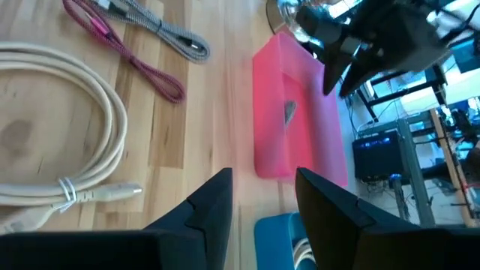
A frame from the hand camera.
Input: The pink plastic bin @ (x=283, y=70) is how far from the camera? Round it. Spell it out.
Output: twenty inches
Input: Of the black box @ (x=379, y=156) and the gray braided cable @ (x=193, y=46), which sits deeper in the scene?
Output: the black box
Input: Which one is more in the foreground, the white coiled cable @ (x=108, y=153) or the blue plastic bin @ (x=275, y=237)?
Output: the white coiled cable
